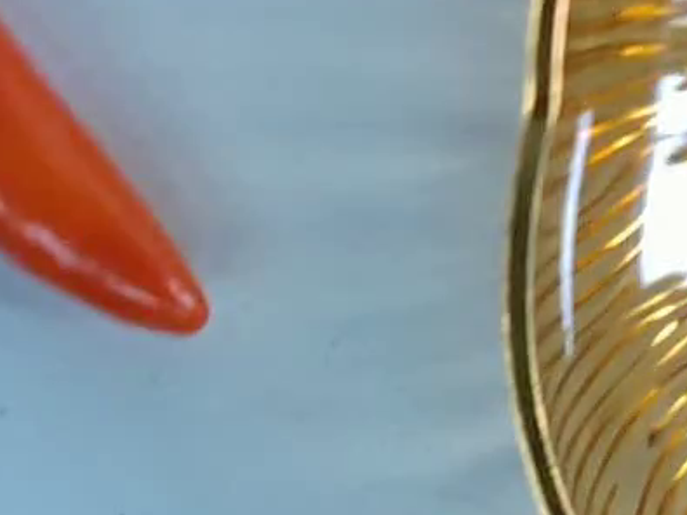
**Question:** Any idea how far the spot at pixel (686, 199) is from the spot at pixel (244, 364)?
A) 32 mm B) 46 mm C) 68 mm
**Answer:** C

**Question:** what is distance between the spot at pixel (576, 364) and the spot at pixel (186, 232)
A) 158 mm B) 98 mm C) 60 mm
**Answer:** C

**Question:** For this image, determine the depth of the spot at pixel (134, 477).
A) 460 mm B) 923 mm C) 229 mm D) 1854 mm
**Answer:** C

